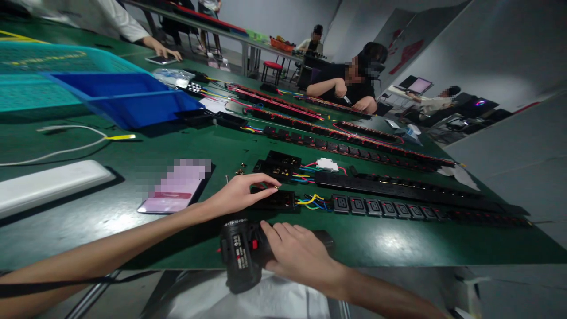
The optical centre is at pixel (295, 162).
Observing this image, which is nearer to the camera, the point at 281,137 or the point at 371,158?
the point at 281,137

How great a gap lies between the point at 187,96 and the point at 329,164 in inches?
22.12

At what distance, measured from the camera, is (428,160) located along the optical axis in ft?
2.559

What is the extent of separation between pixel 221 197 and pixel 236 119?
1.407 feet

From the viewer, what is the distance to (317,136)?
2.173 ft

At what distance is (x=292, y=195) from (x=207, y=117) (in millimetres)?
471

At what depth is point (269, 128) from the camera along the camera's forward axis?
21.01 inches

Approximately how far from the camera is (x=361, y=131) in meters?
0.858

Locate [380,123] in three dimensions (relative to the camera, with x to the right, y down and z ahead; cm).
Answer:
(65.8, -39.8, 106.6)

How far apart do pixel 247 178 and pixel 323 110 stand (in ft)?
3.152

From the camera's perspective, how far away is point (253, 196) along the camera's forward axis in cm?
25.0

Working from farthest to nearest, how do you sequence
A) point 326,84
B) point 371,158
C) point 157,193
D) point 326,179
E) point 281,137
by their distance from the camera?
point 326,84 → point 371,158 → point 281,137 → point 326,179 → point 157,193

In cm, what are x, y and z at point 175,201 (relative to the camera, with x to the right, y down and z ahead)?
(-24.5, 10.5, 28.0)

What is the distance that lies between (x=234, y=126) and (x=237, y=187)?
1.277 ft

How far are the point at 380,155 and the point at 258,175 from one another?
61.0 cm

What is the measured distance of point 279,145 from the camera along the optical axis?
20.80 inches

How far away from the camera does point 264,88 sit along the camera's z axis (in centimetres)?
86.1

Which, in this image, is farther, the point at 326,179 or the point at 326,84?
the point at 326,84

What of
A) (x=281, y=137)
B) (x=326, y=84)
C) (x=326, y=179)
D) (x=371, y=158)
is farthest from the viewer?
(x=326, y=84)

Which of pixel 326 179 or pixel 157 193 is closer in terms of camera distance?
pixel 157 193

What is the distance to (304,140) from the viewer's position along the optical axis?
56.0cm

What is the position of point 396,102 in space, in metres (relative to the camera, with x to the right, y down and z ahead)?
(3.315, -2.647, 4.545)

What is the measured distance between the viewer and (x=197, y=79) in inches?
27.86
